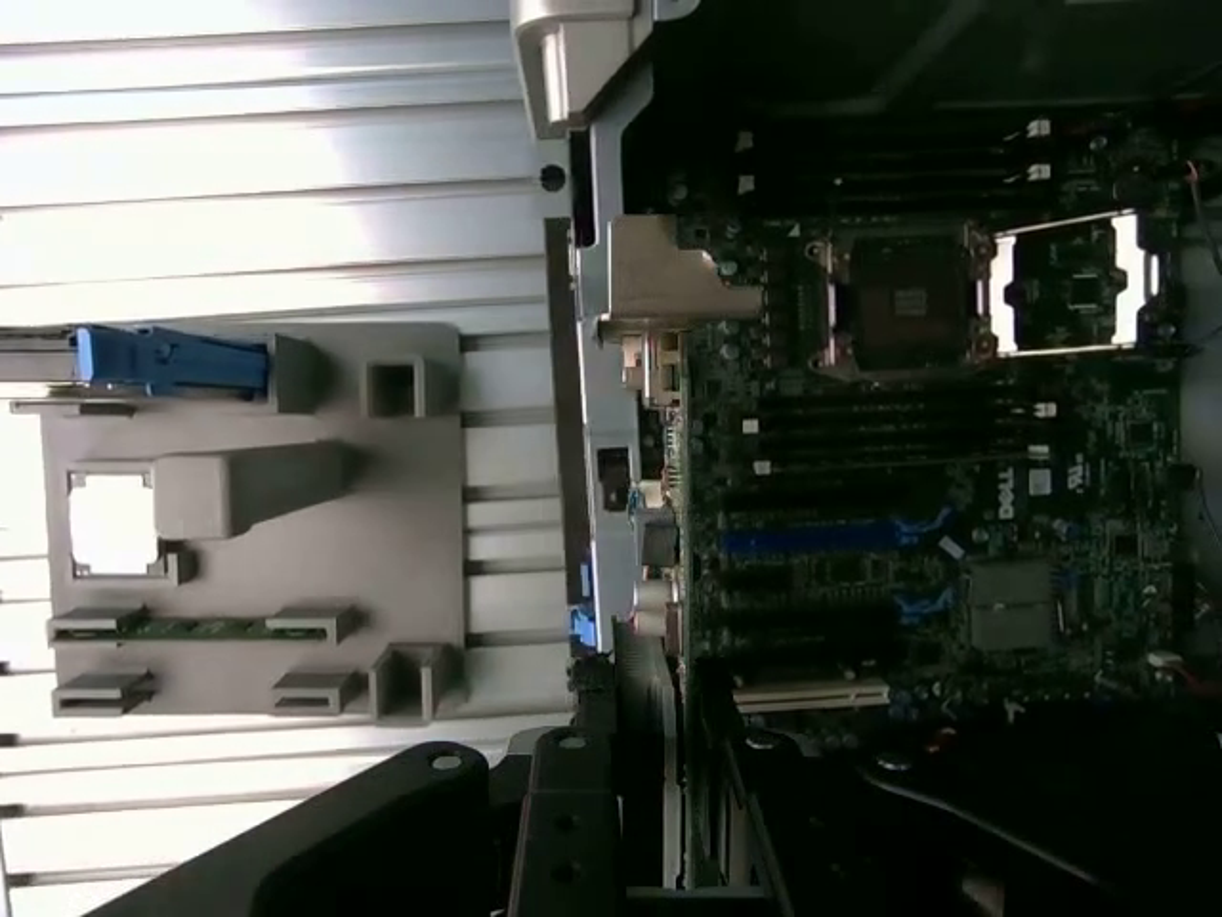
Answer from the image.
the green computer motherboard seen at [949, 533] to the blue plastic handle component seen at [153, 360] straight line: 366 mm.
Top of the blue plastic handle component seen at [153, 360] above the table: 165 mm.
